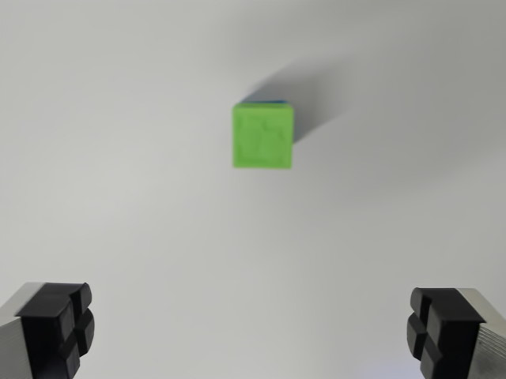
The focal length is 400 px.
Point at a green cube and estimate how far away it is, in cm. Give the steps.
Location: (262, 124)
Edge pixels: (233, 135), (292, 135)
Span in pixels = 292 − 233 = 59 px
Actual span ≈ 5.3 cm
Distance = focal length × actual span ÷ span in pixels = 400 × 5.3 ÷ 59 = 35.9 cm
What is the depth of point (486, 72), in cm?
43.9
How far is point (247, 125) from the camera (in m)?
0.355
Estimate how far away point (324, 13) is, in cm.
42.5
